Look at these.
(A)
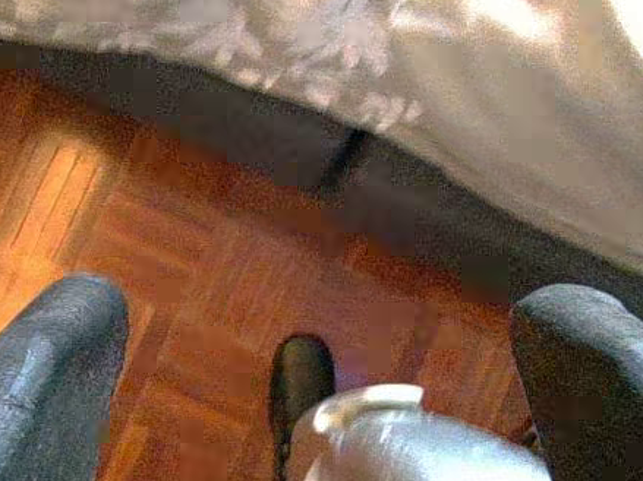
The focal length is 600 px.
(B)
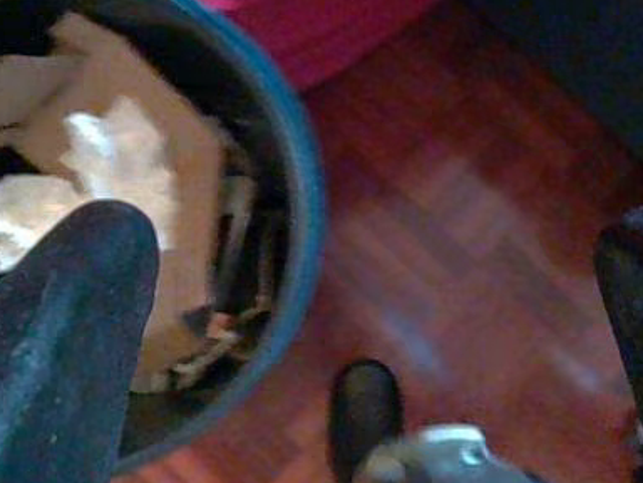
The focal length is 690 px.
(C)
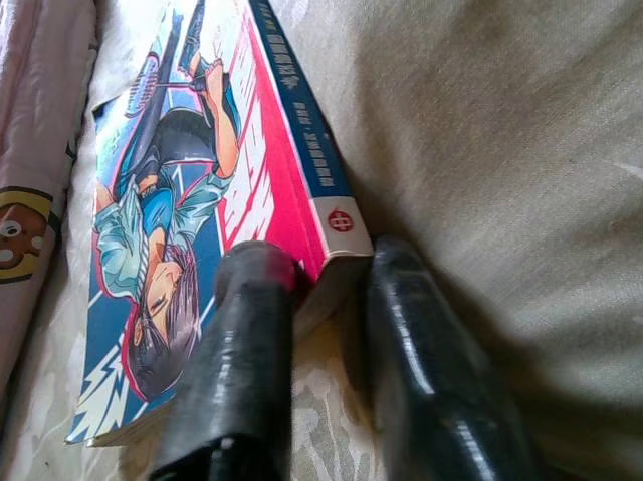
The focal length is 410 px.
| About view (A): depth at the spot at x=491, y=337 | 71.7 centimetres |
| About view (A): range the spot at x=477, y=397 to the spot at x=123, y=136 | 52.0 centimetres |
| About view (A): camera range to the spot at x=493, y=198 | 45.8 centimetres |
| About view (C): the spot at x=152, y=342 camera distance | 16.4 centimetres |
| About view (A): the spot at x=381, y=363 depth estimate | 69.8 centimetres |
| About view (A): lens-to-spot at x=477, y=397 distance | 70.9 centimetres |
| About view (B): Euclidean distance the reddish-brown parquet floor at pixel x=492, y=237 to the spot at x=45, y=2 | 45.4 centimetres |
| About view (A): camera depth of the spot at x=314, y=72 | 39.5 centimetres |
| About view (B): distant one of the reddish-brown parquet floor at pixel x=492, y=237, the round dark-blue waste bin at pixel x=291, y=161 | the reddish-brown parquet floor |
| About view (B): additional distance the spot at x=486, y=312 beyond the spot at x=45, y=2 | 27.3 centimetres |
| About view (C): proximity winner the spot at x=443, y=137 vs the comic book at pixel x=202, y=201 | the spot at x=443, y=137 |
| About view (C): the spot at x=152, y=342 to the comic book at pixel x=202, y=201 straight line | 6.1 centimetres |
